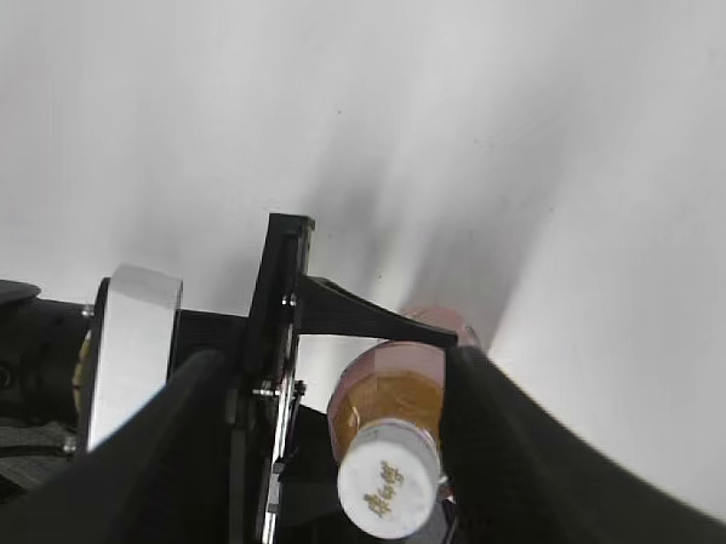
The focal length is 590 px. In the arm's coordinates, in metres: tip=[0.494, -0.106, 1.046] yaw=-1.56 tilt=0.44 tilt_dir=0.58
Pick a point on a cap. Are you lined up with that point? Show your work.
Cap: pixel (386, 484)
Where the gripper would land: (431, 280)
Gap right in the picture: about 0.003 m
Gap up in the picture: about -0.041 m
Picture right, in the arm's axes = (cos(yaw), sin(yaw)) = (cos(-1.56), sin(-1.56)) = (0.011, -1.000)
Picture up, in the arm's axes = (-sin(yaw), cos(yaw)) = (1.000, 0.011)
Move = gap right * picture right + gap up * picture up = 0.003 * (0.011, -1.000) + (-0.041) * (1.000, 0.011) = (-0.041, -0.003) m
Goal = tip + move = (0.494, -0.106) + (-0.041, -0.003) = (0.453, -0.109) m
Length of the move = sqrt((-0.041)^2 + (-0.003)^2) = 0.041 m
Lined up (within 0.02 m)? 0.041 >= 0.02, so no
